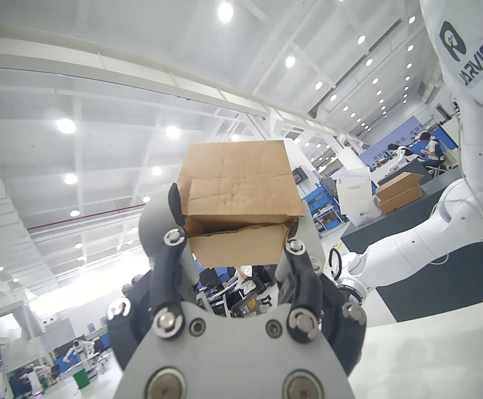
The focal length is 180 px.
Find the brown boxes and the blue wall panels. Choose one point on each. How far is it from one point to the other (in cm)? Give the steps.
Brown boxes: pixel (400, 190), depth ≈ 98.6 cm
Blue wall panels: pixel (413, 130), depth ≈ 588.3 cm
Gap across the image ≈ 583.1 cm
Depth gap = 588.3 - 98.6 = 489.7 cm
Straight-line distance = sqrt(gap across the image^2 + depth gap^2) = sqrt(583.1^2 + 489.7^2) = 761.5 cm
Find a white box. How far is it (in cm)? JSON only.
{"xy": [357, 201], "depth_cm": 115.8}
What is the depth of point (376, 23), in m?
5.37
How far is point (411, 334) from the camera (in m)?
0.49
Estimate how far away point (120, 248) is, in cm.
772.2
